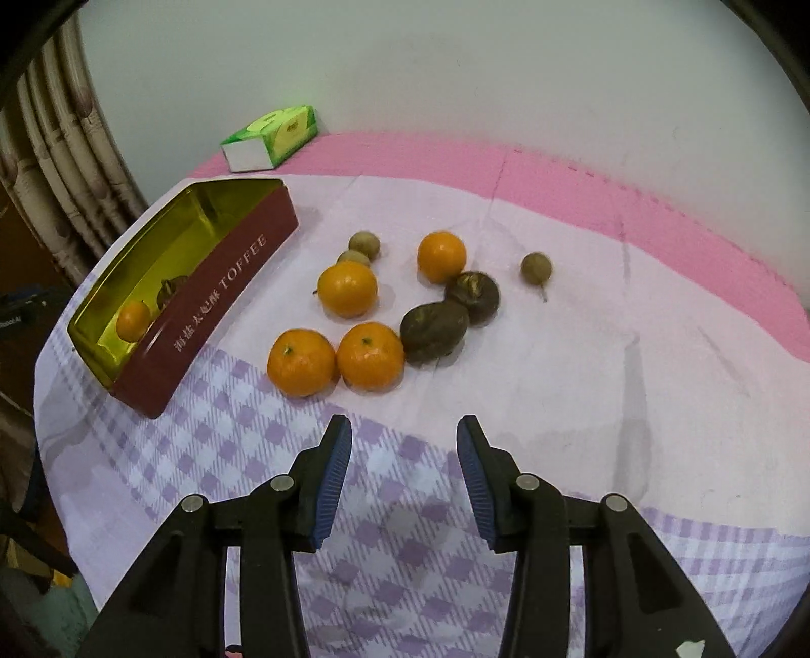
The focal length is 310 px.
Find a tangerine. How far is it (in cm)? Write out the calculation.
Position in the image: (302, 368)
Edge pixels: (301, 328), (301, 396)
Apparent size = 396 - 328 = 68 px
True size ≈ 3.9 cm
Distance = focal length × true size / apparent size = 310 × 3.9 / 68 = 17.8 cm
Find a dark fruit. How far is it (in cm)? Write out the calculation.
Position in the image: (474, 291)
Edge pixels: (456, 277), (494, 313)
Apparent size = √((494 - 456)² + (313 - 277)²) = 52 px
True size ≈ 3.4 cm
Distance = focal length × true size / apparent size = 310 × 3.4 / 52 = 20.3 cm
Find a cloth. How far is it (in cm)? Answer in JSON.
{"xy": [656, 382], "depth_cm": 16.8}
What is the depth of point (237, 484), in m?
0.15
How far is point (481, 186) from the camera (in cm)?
29.7
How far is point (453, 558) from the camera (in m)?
0.13
